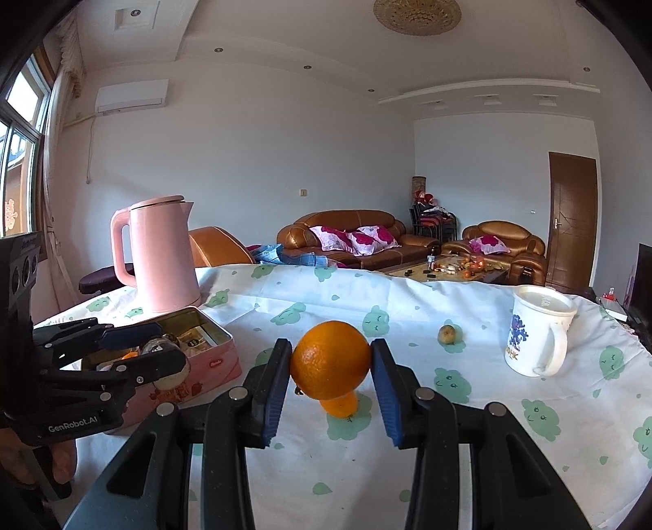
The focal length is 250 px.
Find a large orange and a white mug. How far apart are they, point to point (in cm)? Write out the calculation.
Large orange: at (330, 365), depth ~ 10.4 cm
White mug: at (538, 336), depth ~ 20.9 cm
Difference across the image ~ 24.4 cm
Depth difference = 20.9 - 10.4 = 10.5 cm
Total distance = sqrt(difference across the image**2 + depth difference**2) = sqrt(24.4**2 + 10.5**2) = 26.6 cm
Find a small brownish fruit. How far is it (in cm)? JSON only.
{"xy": [447, 334], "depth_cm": 32.0}
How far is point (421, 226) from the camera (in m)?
3.909
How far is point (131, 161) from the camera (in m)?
1.654
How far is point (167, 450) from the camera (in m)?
0.047
